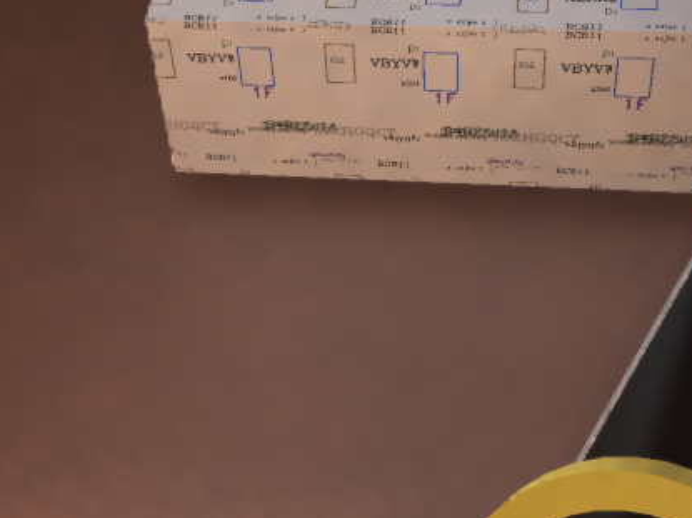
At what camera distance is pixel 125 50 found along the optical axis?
0.586 meters

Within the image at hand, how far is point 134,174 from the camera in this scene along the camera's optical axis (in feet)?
1.835

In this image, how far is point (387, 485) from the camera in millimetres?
497

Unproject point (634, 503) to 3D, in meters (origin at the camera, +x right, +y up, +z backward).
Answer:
(0.074, -0.063, -0.411)

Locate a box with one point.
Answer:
[457,34]

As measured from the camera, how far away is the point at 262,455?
50.4cm

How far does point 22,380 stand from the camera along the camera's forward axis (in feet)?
1.717

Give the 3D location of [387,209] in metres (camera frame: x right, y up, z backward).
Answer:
(0.014, 0.017, -0.545)

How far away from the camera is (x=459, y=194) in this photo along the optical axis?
54.5cm

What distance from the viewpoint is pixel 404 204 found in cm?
54.5

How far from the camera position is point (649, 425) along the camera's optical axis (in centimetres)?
49.1
